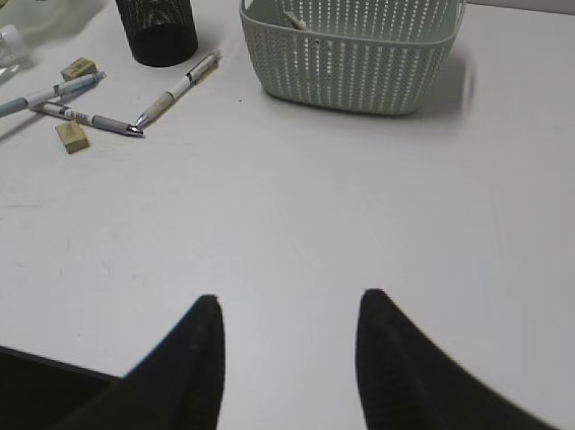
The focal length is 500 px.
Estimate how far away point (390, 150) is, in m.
0.48
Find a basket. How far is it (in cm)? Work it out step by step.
Pixel: (350, 61)
Opposite edges: (251, 58), (445, 58)
Size in the image = 445 - 251 = 194 px
True size ~ 18.4 cm
Depth = focal length * true size / size in the image = 500 * 18.4 / 194 = 47.4 cm
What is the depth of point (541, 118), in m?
0.50
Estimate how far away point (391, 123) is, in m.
0.50
